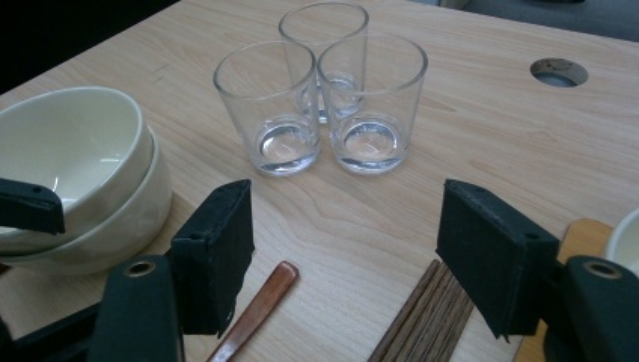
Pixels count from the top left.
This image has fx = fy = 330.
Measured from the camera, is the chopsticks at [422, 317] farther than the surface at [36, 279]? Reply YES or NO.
NO
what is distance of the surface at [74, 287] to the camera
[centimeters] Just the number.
23.3
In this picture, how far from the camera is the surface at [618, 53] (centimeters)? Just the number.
32.8
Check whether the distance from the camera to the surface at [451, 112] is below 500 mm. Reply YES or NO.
YES
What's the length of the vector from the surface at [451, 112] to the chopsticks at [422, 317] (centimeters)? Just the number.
19.1
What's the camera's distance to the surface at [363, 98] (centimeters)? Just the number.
20.4
